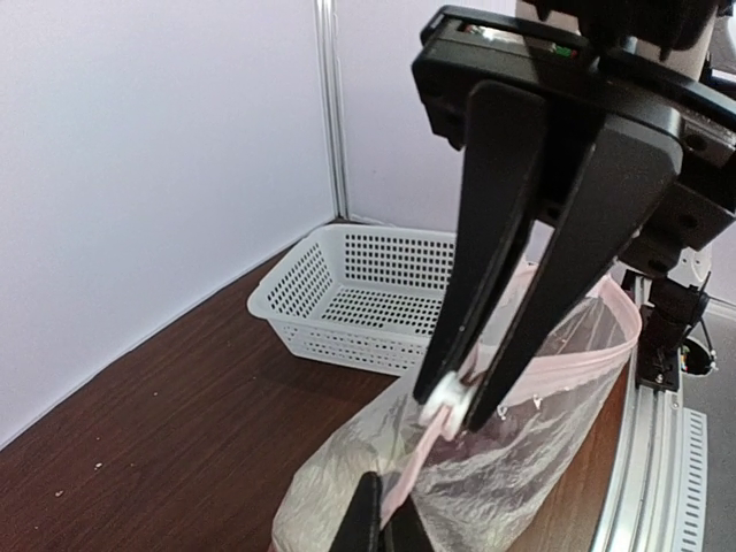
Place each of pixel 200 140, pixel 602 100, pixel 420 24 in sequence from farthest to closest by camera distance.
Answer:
pixel 420 24 → pixel 200 140 → pixel 602 100

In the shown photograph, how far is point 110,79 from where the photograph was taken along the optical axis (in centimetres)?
43.7

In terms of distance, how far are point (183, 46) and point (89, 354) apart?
54.7 centimetres

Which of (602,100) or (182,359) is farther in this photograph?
(182,359)

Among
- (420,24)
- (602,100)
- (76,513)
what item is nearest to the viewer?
(602,100)

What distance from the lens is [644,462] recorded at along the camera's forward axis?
34.4 cm

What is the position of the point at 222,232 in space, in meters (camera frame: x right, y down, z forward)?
(-0.304, -0.108, 0.712)

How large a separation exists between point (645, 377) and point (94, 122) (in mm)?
882

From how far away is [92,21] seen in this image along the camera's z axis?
37.3cm

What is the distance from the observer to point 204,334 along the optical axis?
0.597 m

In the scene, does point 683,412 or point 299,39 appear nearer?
point 683,412

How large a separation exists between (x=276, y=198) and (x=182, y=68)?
35.0 cm

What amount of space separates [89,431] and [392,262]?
1.807ft

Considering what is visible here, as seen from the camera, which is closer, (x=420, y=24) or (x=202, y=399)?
(x=202, y=399)

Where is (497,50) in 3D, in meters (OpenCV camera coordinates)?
(0.031, -0.061, 0.083)

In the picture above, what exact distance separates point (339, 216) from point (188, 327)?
51.3cm

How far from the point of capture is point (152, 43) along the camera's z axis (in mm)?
470

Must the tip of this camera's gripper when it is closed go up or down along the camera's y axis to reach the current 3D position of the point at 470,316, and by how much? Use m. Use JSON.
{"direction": "up", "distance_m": 0.046}

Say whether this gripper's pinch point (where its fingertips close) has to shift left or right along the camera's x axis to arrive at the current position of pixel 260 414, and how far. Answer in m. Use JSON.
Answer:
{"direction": "left", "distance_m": 0.150}

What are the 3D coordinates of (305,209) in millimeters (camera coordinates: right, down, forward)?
(-172, -185, 894)

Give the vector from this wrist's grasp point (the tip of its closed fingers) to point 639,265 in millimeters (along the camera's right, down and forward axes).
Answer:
(87, -61, 17)

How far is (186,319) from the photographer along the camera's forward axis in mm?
636

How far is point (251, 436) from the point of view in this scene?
42.9 cm

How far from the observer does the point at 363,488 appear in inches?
3.18

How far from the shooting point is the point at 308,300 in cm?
60.3

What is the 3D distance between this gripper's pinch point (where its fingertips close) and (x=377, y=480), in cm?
1.0

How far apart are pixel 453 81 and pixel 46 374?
0.690 metres
